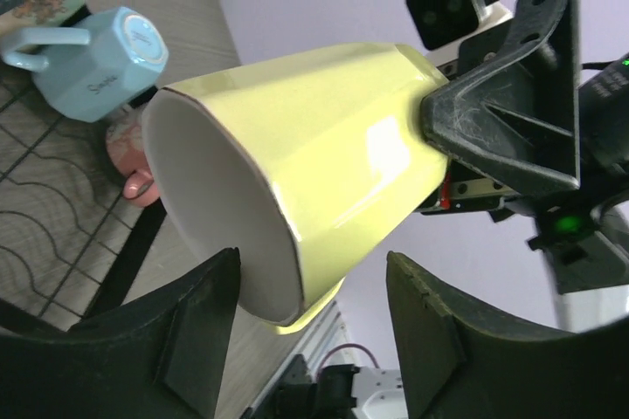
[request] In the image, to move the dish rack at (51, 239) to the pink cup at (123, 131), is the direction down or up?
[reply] up
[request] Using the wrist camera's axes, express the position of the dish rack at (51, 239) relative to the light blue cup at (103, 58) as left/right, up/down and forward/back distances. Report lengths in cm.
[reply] left: 5.5 cm, down: 16.2 cm, forward: 1.3 cm
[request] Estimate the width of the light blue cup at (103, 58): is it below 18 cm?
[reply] yes
